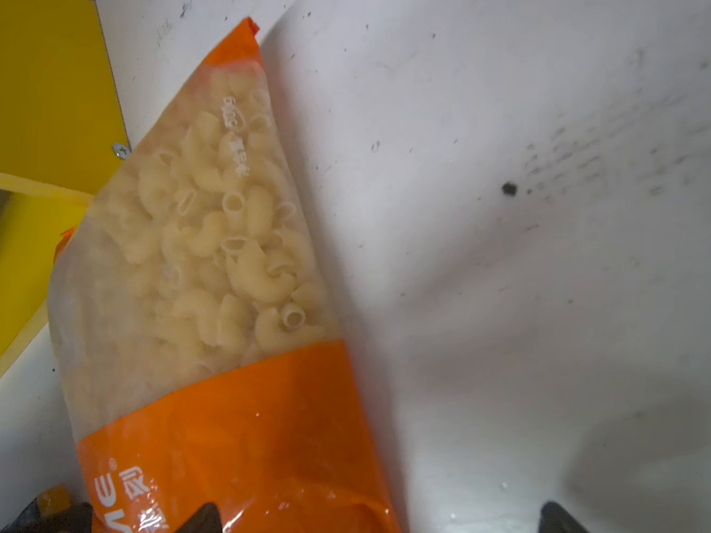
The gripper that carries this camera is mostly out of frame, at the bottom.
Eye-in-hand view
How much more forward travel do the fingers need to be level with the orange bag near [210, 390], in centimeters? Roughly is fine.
It's 4 cm.
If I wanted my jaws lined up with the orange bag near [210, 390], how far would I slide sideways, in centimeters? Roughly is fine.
Best guess: 6 cm to the left.
